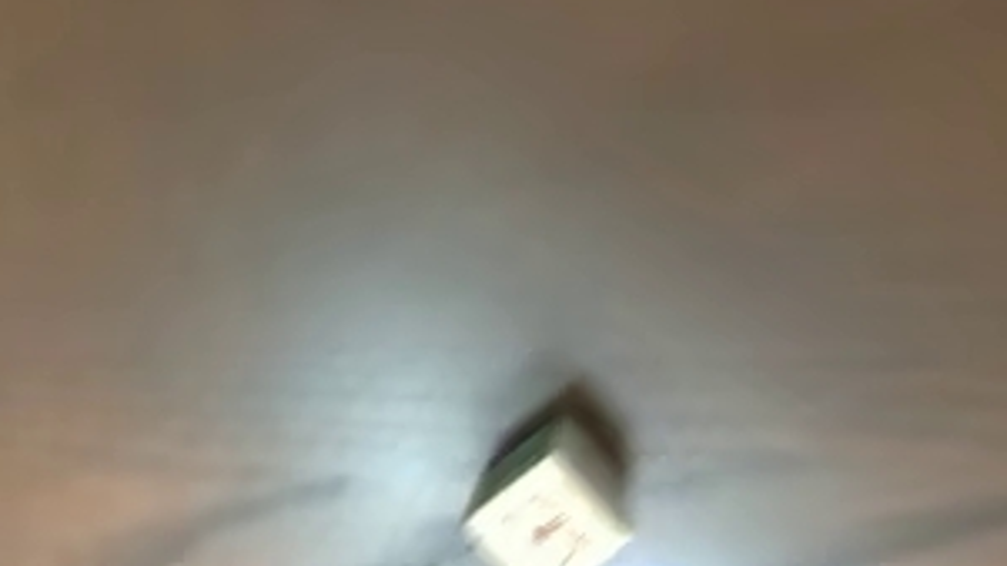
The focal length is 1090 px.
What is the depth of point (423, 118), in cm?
28.9
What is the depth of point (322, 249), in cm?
30.4
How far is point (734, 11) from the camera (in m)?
0.27
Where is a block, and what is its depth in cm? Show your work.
Position in the image: (543, 524)
Edges: (490, 561), (611, 461)
Apparent size = √((611 − 490)² + (561 − 461)²) = 157 px
True size ≈ 4.2 cm
Distance = focal length × true size ÷ apparent size = 1090 × 4.2 ÷ 157 = 29.2 cm
